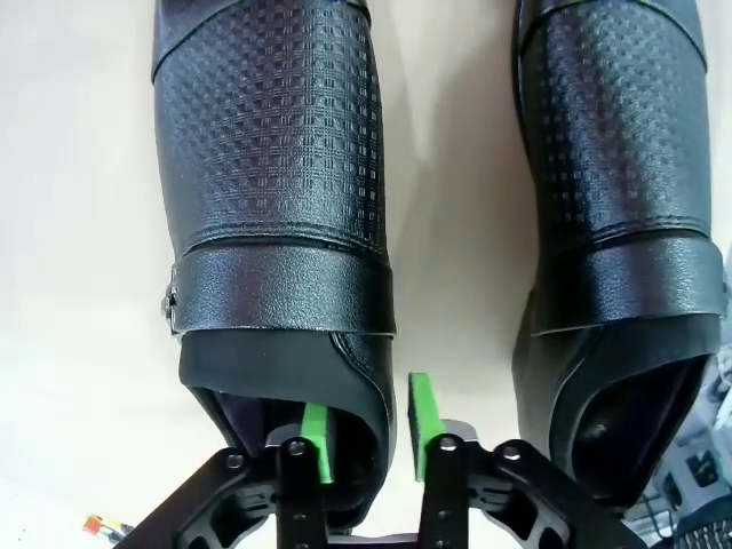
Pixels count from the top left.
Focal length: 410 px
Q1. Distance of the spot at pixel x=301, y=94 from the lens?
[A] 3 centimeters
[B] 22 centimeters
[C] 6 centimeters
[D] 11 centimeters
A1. [D]

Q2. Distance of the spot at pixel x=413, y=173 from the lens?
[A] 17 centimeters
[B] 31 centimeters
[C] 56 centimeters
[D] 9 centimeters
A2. [A]

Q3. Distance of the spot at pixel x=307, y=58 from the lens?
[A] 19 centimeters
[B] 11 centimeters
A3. [B]

